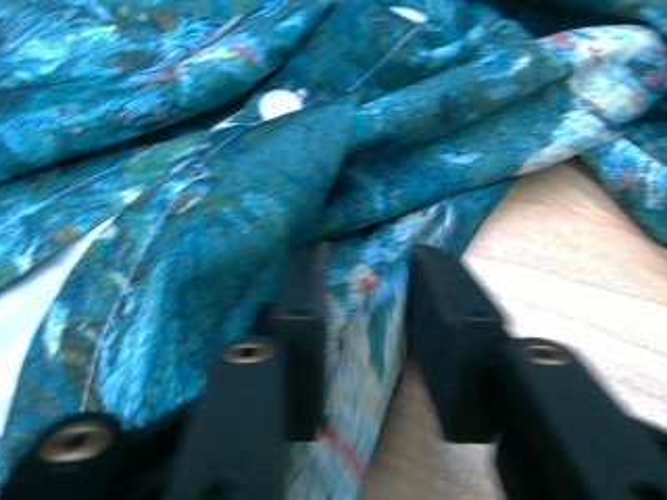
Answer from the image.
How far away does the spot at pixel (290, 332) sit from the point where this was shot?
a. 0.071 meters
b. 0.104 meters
a
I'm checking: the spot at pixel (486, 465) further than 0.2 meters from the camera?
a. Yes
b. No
b
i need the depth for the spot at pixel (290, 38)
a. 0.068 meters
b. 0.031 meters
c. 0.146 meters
c
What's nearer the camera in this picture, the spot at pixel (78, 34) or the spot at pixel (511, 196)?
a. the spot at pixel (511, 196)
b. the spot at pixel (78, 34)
a
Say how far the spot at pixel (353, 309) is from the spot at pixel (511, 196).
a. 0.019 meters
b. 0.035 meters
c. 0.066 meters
c
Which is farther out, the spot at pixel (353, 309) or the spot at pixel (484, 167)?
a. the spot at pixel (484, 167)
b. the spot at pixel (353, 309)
a
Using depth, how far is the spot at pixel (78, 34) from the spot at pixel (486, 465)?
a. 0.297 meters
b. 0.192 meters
b
